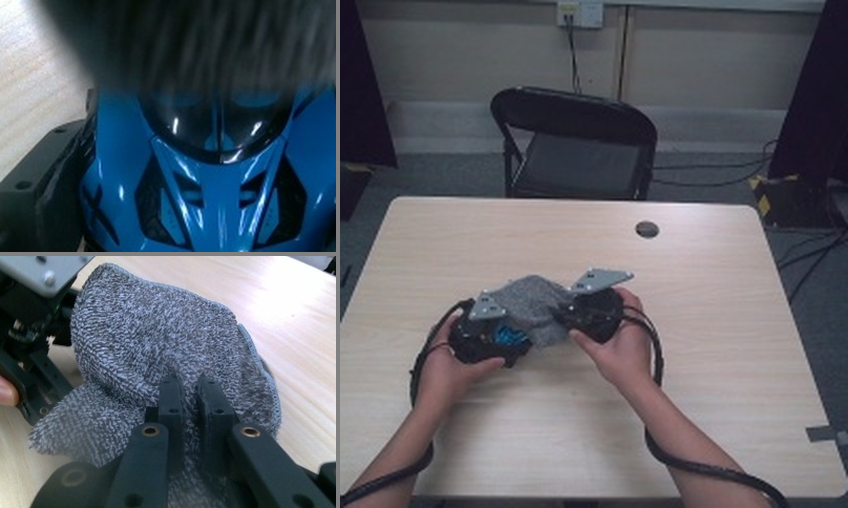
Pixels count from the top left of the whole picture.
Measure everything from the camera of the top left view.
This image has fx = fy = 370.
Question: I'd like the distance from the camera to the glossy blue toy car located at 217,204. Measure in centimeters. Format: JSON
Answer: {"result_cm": 7.0}

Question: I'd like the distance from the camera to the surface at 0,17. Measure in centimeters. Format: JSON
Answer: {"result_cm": 14.3}

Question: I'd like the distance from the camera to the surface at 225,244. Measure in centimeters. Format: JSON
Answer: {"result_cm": 6.9}

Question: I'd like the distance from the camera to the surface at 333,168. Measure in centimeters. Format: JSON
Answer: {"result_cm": 7.2}

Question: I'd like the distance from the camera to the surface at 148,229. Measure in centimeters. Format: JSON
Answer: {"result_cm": 7.2}

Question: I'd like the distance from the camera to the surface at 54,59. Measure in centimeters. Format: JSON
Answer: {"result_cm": 13.2}

